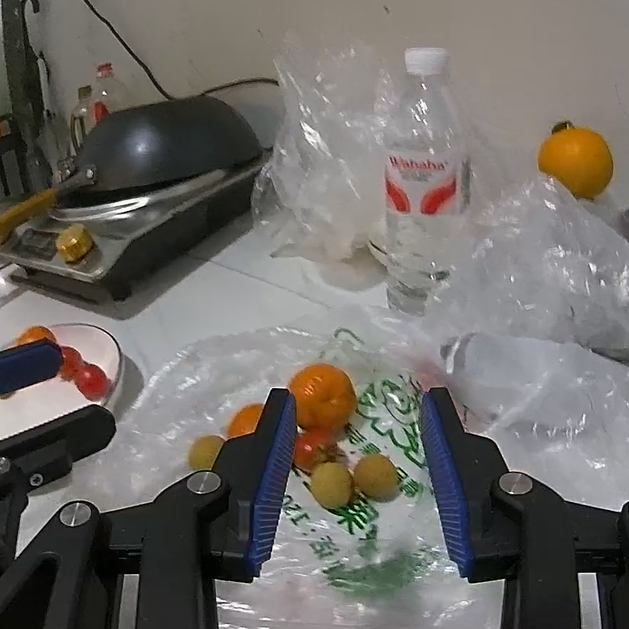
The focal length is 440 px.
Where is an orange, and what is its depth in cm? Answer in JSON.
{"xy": [322, 389], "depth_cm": 26.1}
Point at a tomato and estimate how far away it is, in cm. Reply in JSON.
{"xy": [92, 382], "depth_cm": 28.8}
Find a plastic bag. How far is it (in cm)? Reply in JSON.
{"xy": [549, 269], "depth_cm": 23.2}
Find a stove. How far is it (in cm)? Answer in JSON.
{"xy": [140, 234], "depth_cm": 41.0}
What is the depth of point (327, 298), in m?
0.43
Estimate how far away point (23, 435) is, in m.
0.11
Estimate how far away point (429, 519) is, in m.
0.21
